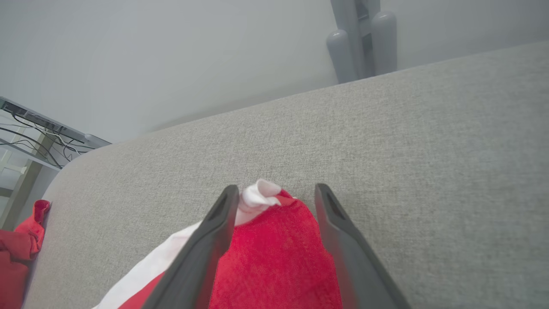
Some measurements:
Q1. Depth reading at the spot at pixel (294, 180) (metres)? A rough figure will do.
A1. 0.15 m

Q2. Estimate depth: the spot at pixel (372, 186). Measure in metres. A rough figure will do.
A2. 0.12 m

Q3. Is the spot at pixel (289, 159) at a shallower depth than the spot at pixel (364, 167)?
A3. no

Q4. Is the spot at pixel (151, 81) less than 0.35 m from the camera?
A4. no

